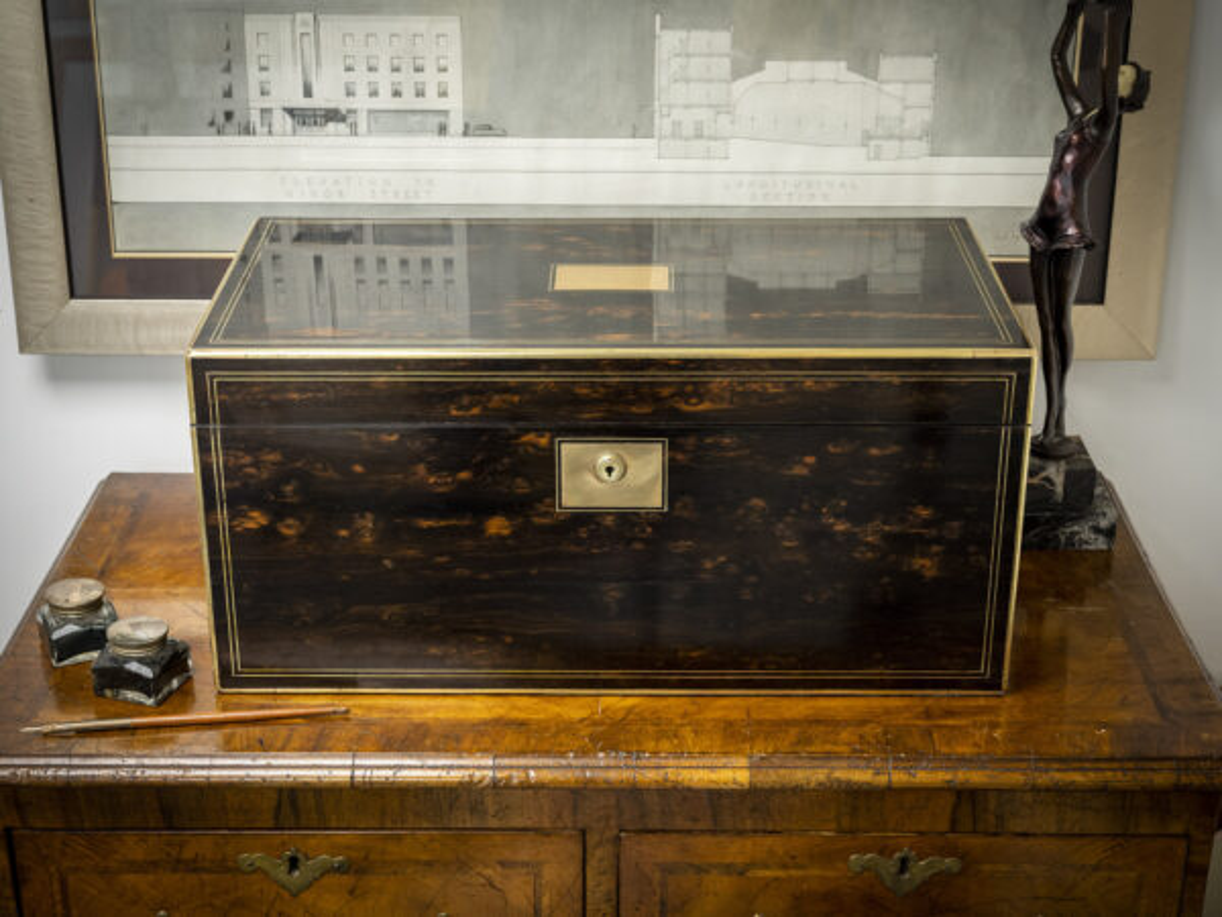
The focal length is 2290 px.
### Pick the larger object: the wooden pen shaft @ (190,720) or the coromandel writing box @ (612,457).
The coromandel writing box

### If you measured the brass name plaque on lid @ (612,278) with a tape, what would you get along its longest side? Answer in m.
0.07 meters

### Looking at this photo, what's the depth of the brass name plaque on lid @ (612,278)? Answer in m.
1.33 meters

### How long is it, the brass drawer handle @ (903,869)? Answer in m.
0.06 meters

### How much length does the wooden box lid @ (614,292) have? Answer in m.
0.44 meters

